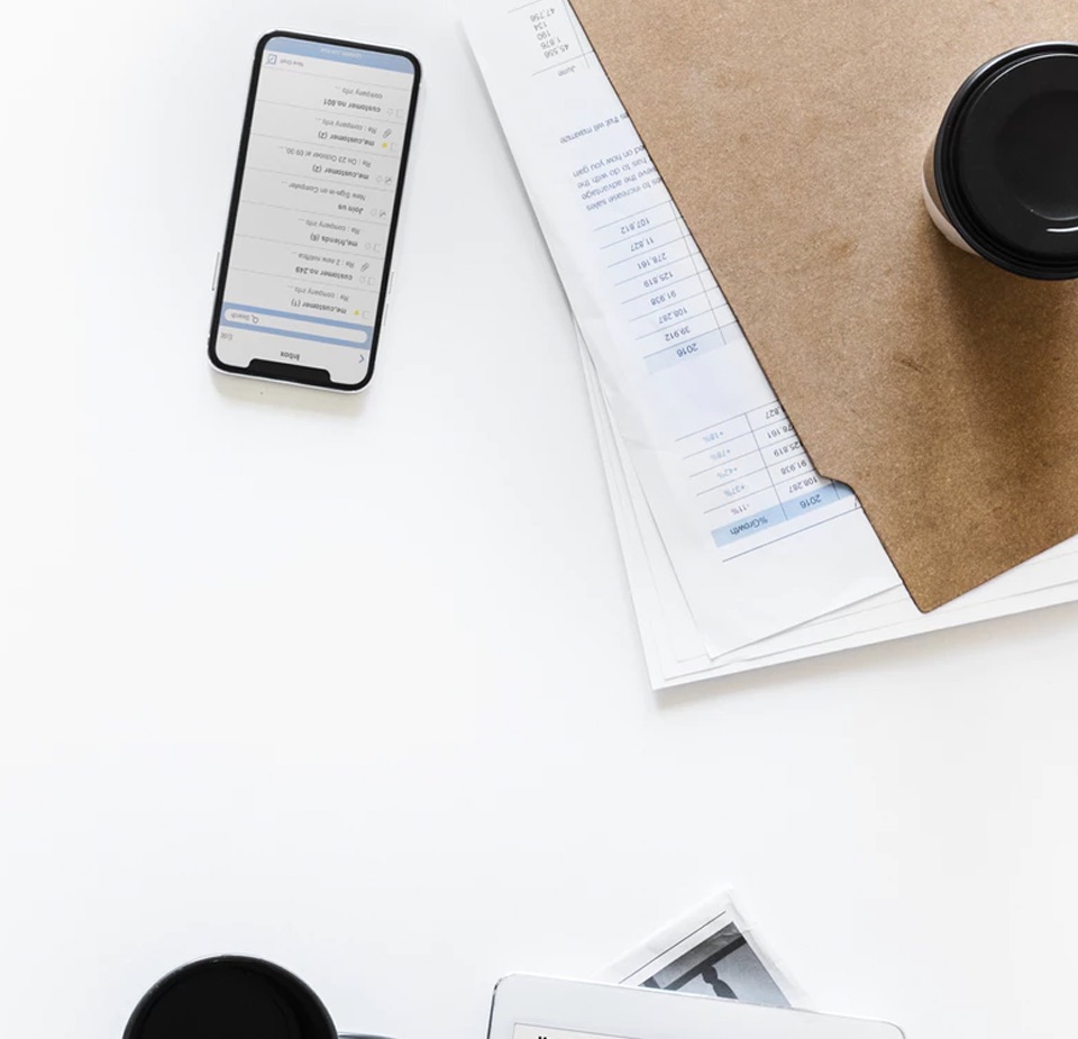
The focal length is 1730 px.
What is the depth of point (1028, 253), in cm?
65.6
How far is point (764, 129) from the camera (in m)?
0.697
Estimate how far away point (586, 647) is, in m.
0.709
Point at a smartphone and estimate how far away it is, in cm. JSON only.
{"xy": [314, 211], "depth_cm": 70.7}
